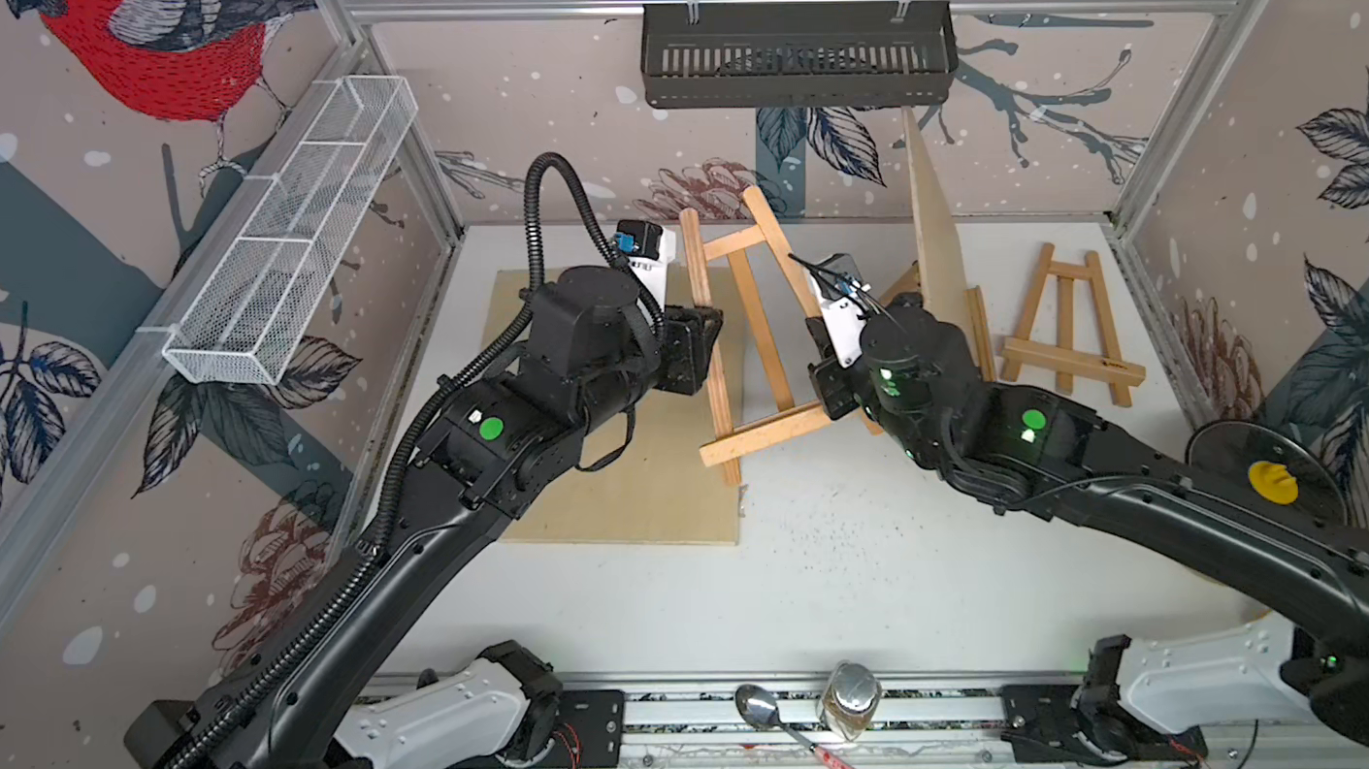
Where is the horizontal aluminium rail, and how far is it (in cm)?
(902, 4), 91.6 cm
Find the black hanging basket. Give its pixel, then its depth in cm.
(705, 55), 107.8 cm
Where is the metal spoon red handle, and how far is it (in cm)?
(757, 708), 75.2 cm
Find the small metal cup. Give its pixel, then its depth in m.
(851, 698), 0.670 m
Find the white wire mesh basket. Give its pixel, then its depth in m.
(239, 330), 0.706 m
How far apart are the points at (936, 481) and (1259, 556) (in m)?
0.512
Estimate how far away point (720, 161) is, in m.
1.197
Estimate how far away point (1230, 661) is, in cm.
53.2
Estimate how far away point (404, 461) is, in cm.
44.9
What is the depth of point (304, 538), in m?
0.880
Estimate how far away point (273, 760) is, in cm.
37.4
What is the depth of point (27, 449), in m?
0.556
